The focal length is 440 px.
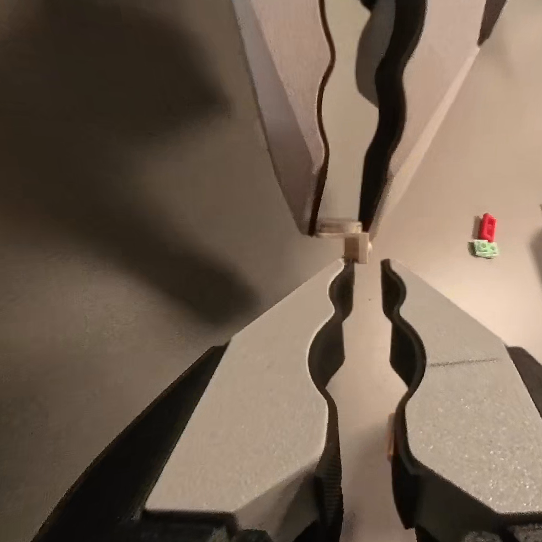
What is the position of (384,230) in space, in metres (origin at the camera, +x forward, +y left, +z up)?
(0.196, -0.054, 0.018)

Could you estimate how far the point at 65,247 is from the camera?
0.140 meters

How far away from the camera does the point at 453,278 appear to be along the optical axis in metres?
0.205

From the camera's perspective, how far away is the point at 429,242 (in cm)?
20.6

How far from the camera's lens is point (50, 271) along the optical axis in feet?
0.446

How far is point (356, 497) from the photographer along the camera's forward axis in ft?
0.477

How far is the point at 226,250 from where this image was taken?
0.160 meters

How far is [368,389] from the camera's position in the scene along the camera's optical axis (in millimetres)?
163

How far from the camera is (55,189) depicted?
0.475 feet

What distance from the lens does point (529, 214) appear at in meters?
0.256

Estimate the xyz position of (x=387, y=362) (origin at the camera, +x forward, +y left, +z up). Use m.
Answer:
(0.171, -0.049, -0.037)
